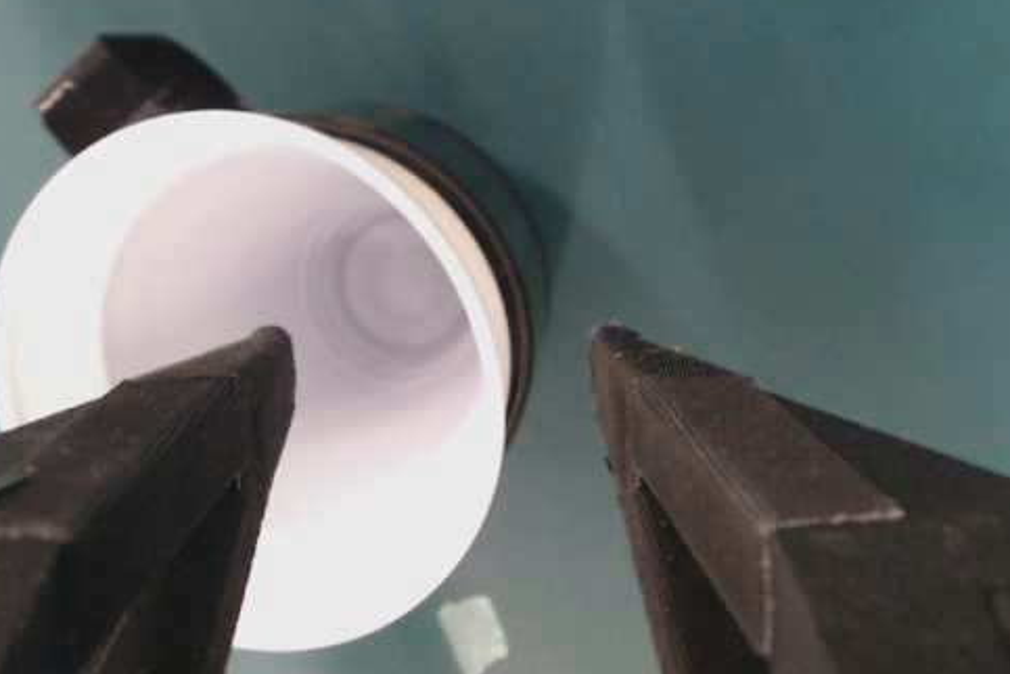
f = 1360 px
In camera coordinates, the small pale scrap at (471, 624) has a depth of 11.6 in.
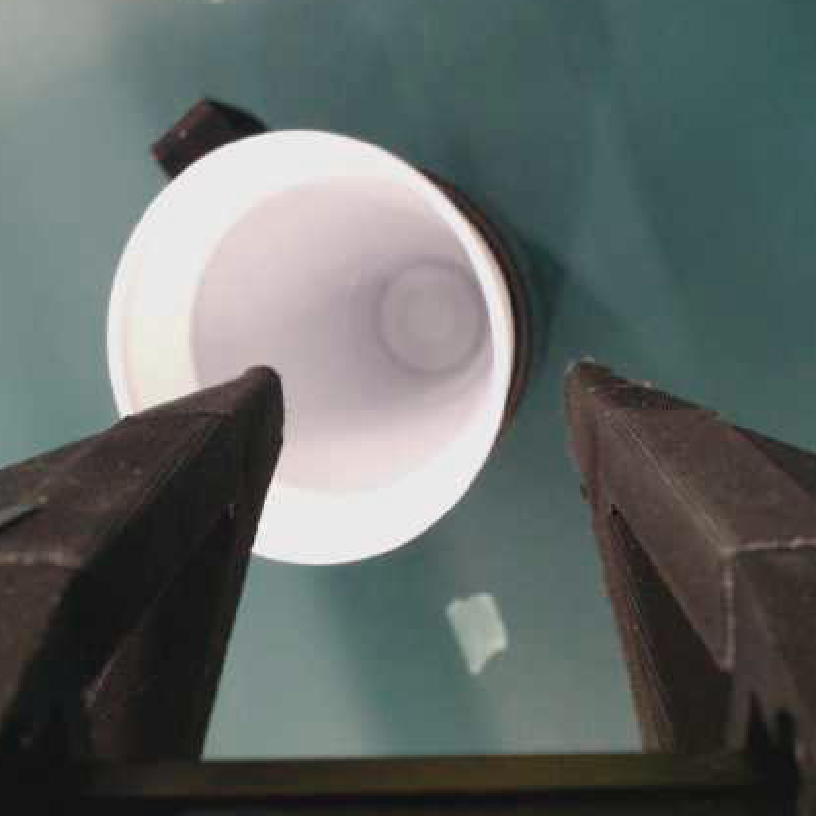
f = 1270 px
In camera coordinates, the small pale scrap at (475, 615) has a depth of 12.8 in.
